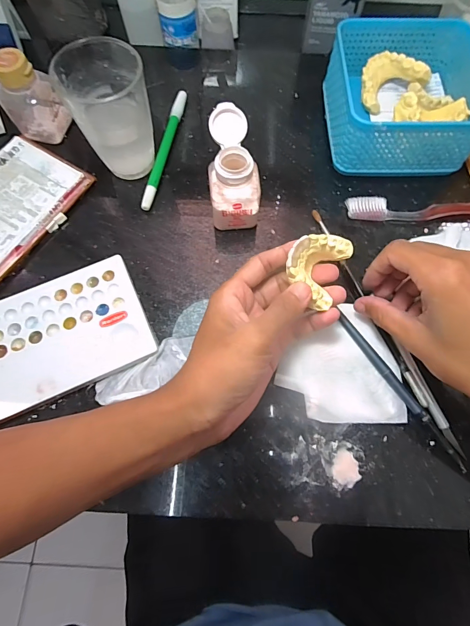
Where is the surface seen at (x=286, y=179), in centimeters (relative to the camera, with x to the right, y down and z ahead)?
(5.1, -13.1, 33.3)

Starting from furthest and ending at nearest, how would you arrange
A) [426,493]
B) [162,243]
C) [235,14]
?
[235,14] > [162,243] > [426,493]

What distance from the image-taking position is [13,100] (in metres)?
0.31

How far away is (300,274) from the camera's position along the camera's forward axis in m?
0.24

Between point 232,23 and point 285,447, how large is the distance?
0.46 m

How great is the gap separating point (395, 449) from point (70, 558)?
748 millimetres

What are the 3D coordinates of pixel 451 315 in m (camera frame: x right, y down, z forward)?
(0.127, 0.002, 0.198)

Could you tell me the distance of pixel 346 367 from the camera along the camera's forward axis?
0.27m

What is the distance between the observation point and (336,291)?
0.25m

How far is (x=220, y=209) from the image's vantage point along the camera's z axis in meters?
0.29

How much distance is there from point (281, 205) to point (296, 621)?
440 millimetres

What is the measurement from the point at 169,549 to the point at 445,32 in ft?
2.27

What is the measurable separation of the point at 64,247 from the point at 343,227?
0.840ft

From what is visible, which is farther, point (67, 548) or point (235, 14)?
point (67, 548)

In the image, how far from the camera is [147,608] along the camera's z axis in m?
0.46

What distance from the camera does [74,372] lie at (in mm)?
263

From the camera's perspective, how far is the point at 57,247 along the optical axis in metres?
0.31

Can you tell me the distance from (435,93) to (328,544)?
588 mm

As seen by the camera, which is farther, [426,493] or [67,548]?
[67,548]

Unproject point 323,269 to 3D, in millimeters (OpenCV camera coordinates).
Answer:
(68, -33, 260)

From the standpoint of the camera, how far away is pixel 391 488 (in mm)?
247

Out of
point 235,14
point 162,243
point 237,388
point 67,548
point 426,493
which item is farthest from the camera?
point 67,548
